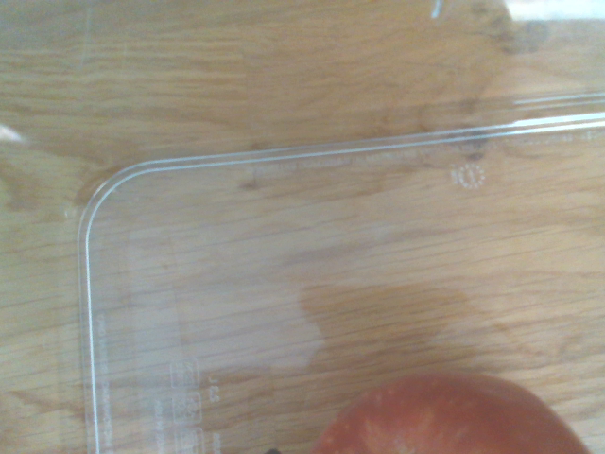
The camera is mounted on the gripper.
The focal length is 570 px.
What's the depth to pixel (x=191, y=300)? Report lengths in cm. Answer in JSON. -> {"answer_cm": 16.7}
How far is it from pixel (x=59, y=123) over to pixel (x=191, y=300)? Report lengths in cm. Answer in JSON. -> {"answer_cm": 6.4}
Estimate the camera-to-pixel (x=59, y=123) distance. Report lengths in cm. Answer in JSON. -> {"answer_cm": 16.8}
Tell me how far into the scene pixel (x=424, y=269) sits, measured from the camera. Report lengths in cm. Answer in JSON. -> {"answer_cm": 17.0}
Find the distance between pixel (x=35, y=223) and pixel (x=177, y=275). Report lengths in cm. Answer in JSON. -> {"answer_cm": 4.3}
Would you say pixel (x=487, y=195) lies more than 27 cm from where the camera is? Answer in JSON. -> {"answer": false}
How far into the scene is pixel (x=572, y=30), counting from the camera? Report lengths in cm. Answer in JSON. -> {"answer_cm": 17.5}
